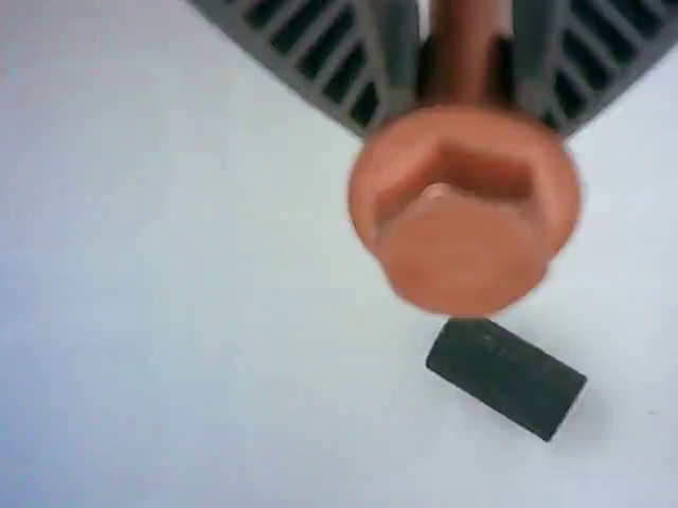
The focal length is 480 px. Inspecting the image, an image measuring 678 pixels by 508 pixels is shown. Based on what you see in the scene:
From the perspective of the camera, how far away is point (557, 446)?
0.940ft

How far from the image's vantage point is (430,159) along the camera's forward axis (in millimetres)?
74

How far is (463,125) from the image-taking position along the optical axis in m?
0.073

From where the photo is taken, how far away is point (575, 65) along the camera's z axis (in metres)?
0.083

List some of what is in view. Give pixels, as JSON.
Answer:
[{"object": "black sleeve", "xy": [506, 376]}, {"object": "orange bolt", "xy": [463, 206]}]

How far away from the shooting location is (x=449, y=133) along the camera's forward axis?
2.89 inches
